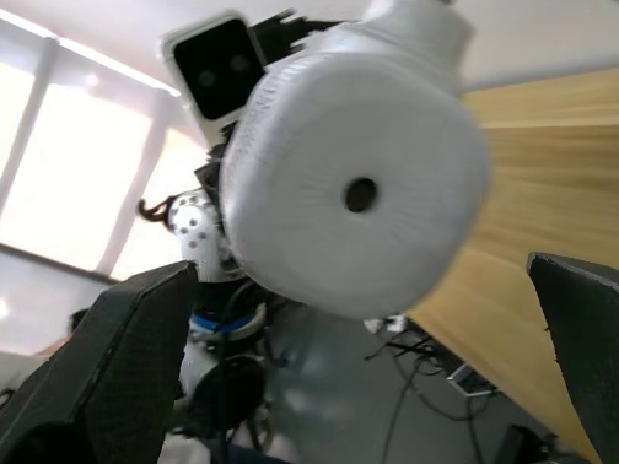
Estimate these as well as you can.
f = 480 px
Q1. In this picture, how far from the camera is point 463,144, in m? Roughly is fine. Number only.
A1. 0.10

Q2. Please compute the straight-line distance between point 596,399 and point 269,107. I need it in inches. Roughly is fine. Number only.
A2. 3

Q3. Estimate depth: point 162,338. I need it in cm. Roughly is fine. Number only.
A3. 9

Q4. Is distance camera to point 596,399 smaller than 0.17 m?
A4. Yes

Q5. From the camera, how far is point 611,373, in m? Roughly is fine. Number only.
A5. 0.07

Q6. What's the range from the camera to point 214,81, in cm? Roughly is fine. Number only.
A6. 24

